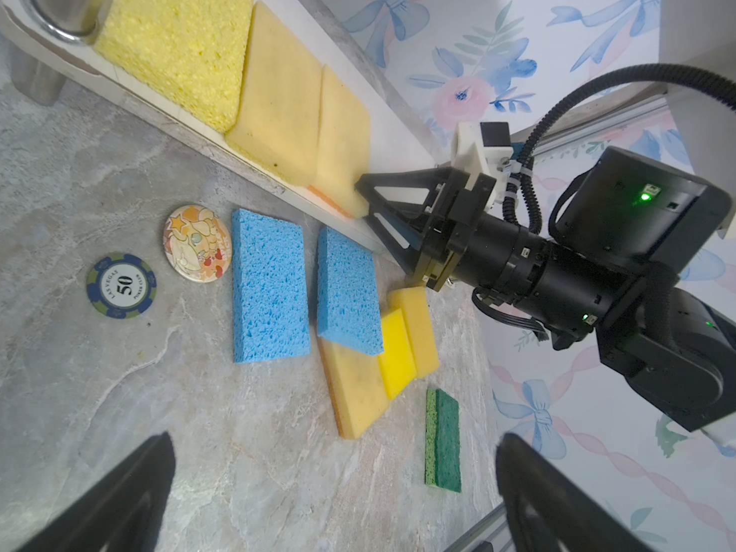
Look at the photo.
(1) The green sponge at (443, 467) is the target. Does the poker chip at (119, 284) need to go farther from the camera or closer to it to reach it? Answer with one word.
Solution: farther
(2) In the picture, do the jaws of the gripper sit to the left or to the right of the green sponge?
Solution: left
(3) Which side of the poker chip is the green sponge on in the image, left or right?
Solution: right
